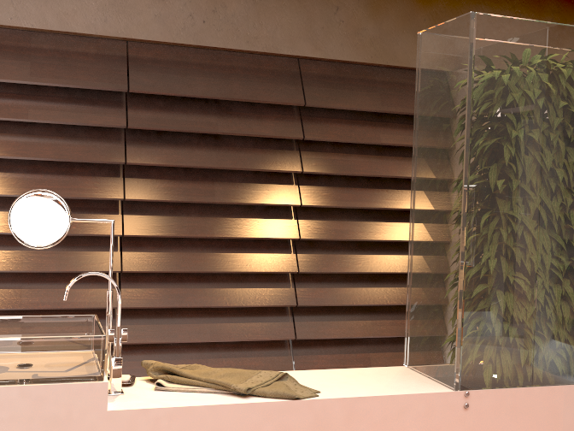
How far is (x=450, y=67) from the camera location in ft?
8.11

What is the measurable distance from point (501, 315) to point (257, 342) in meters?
2.11

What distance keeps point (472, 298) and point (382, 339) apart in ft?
7.29

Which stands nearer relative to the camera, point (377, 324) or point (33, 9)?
point (33, 9)

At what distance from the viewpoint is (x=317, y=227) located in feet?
14.3

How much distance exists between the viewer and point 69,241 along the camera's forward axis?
3980mm

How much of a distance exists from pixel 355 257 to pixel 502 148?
6.91 ft

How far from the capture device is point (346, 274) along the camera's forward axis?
4.49 meters

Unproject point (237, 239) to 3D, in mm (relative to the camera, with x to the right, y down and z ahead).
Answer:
(-281, 132, 4278)

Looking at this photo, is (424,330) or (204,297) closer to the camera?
(424,330)

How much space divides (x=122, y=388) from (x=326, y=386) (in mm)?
632

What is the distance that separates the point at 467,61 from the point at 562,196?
0.56m

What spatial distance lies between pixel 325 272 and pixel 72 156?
1.53m

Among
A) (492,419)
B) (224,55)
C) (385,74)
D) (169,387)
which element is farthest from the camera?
(385,74)

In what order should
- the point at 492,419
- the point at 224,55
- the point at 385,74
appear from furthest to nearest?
the point at 385,74
the point at 224,55
the point at 492,419

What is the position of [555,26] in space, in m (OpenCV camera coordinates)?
(0.88, -0.62, 2.46)

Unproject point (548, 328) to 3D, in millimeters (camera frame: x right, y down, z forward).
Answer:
(868, 375, 2503)

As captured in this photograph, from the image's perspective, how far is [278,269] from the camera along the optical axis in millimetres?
4262

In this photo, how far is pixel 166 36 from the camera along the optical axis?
4.09m

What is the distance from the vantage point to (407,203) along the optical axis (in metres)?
4.51

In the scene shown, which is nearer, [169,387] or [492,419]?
[169,387]

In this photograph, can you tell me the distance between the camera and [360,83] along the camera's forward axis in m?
4.47

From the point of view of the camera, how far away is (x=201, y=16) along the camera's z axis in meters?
4.14
